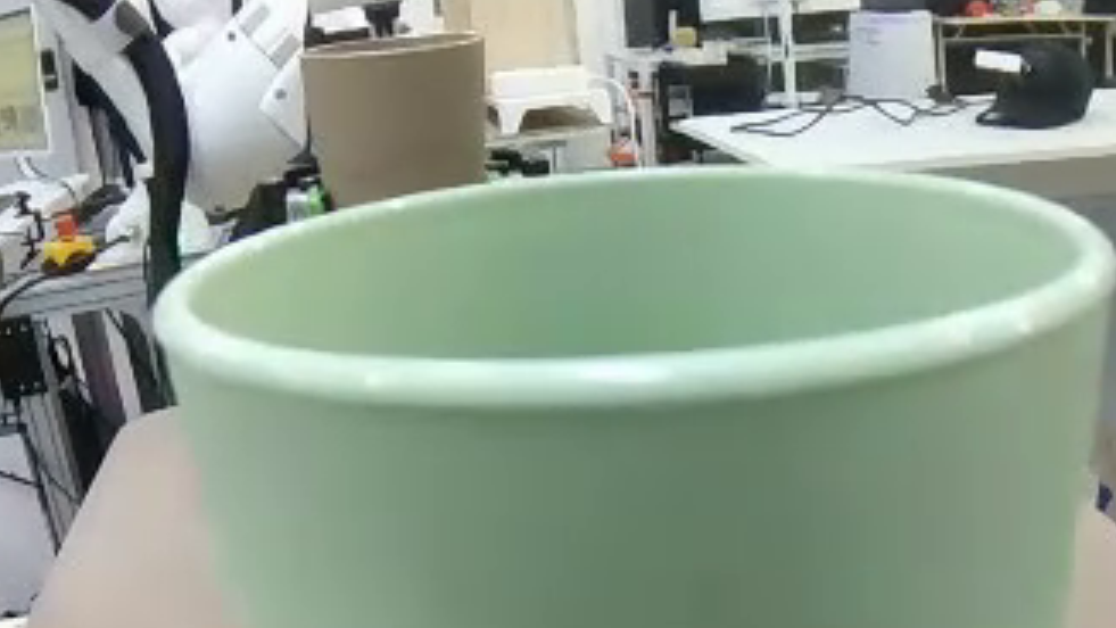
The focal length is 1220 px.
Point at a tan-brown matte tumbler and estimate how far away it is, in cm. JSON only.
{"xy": [390, 100], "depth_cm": 52.5}
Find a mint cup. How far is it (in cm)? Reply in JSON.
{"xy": [639, 500], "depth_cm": 6.4}
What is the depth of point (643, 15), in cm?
602.6
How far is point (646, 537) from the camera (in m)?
0.065
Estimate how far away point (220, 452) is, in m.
0.076
